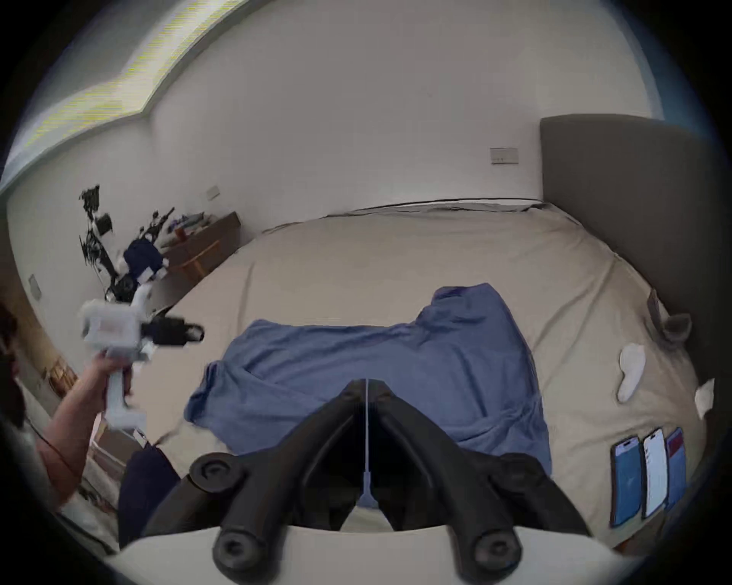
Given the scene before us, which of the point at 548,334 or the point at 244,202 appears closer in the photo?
the point at 548,334

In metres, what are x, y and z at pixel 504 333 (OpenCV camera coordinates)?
(0.265, 0.077, 0.357)

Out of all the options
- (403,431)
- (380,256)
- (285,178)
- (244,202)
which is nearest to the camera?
(403,431)

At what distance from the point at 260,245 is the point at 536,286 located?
142.1 centimetres

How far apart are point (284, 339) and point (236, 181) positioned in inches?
62.53

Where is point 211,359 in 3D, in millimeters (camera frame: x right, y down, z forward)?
(-423, 182, 481)

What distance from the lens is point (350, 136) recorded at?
1.069 m

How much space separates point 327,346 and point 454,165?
3.925 ft

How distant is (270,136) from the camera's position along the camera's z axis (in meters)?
1.132

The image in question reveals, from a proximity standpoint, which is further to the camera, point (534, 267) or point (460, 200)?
point (460, 200)

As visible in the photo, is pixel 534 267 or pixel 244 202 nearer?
pixel 534 267

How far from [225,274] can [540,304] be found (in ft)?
4.302

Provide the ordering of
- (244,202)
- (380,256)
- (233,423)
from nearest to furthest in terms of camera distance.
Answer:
1. (233,423)
2. (380,256)
3. (244,202)

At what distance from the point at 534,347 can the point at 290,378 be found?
1.542 ft

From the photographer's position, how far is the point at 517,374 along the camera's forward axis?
0.936ft

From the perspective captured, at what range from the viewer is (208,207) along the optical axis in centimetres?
158.6

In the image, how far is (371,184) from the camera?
1.238 meters

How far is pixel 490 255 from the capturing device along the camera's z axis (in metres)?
0.581

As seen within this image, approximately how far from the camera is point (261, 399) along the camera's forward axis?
35.2 centimetres

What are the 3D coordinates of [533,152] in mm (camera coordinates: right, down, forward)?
(977, -818, 833)

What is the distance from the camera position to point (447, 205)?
40.41 inches

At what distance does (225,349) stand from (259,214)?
4.566 ft

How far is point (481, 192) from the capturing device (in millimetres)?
1094
